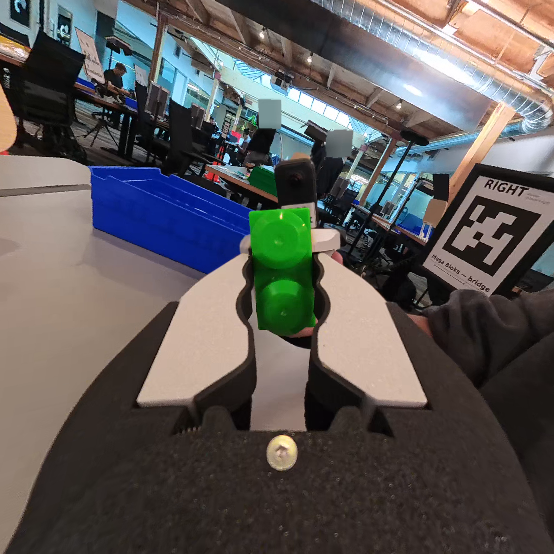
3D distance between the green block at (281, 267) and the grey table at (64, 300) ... 301mm
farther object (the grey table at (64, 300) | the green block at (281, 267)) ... The grey table
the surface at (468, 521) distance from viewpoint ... 40mm
